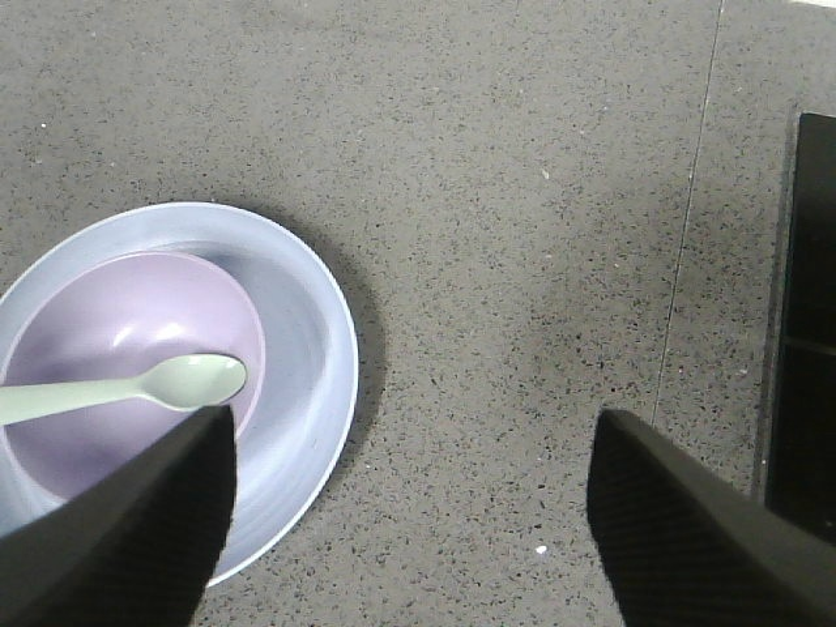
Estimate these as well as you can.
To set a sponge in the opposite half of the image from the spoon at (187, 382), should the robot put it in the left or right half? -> right
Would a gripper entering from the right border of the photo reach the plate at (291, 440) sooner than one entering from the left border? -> no
